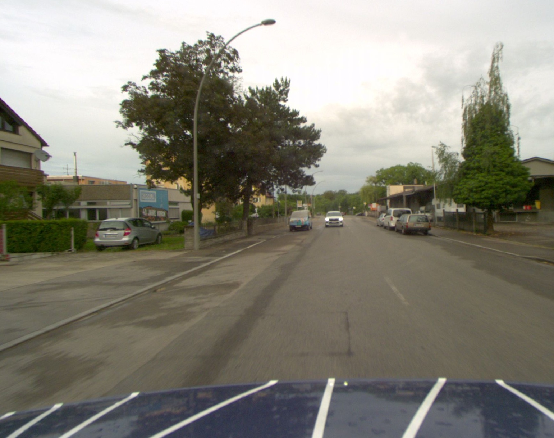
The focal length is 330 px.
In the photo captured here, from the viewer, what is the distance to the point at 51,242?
17.1 metres

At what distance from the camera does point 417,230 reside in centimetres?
2031

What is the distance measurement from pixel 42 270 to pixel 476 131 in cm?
2144

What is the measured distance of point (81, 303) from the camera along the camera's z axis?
7.46 m

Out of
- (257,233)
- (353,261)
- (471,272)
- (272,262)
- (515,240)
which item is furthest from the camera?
(257,233)

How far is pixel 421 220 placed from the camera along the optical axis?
67.1 ft

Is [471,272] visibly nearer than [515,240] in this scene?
Yes

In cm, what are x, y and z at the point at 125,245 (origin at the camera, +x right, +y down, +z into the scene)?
(-682, 123, 1681)

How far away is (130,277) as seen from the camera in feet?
33.2

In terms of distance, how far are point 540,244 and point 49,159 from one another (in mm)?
30209

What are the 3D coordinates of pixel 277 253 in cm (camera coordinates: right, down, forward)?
(15, 144, 1404)

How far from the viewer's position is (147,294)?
7.93 metres

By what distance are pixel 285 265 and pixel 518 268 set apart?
275 inches

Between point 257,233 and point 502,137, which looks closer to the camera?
point 502,137

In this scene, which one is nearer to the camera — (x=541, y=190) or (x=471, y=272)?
(x=471, y=272)

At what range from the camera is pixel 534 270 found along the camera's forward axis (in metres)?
8.27

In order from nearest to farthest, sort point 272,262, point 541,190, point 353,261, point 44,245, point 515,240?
point 353,261, point 272,262, point 515,240, point 44,245, point 541,190

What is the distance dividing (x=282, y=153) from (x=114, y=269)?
14475 millimetres

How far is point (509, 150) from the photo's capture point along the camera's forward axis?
55.3ft

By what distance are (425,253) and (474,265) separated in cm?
301

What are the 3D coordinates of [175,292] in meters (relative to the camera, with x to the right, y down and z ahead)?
(-2.26, 1.70, 8.24)

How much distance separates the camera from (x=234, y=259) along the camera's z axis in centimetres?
1311

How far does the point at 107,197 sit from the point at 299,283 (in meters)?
27.3
